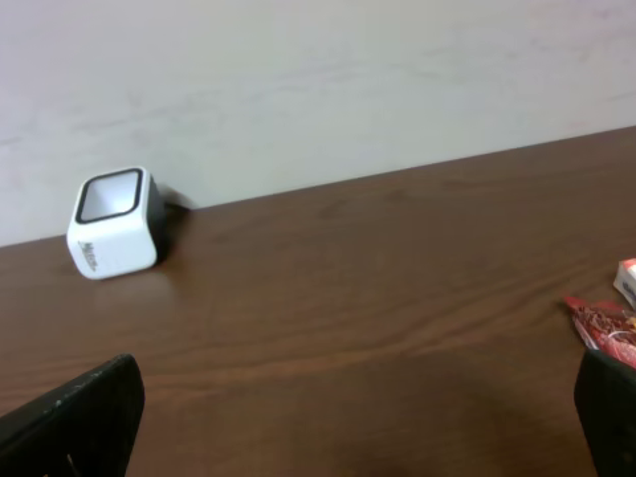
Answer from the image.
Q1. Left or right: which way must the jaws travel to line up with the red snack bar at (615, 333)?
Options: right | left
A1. right

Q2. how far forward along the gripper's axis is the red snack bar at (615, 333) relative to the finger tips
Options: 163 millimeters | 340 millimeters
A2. 163 millimeters

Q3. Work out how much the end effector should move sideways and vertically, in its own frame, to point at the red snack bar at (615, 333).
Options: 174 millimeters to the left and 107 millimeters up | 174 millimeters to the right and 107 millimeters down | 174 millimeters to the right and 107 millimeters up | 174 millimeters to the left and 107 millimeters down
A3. 174 millimeters to the right and 107 millimeters down

